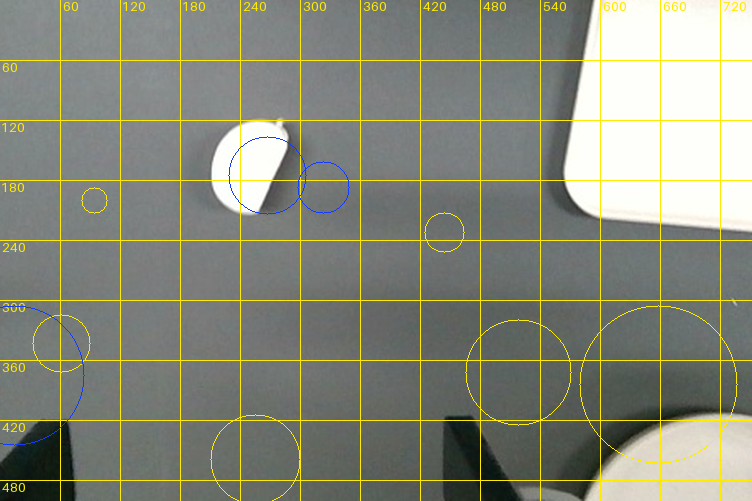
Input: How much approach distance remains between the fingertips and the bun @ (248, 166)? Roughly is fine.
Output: ~11 in
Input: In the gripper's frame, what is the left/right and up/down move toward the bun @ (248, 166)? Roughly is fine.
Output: Left: 1 in, then up: 3 in
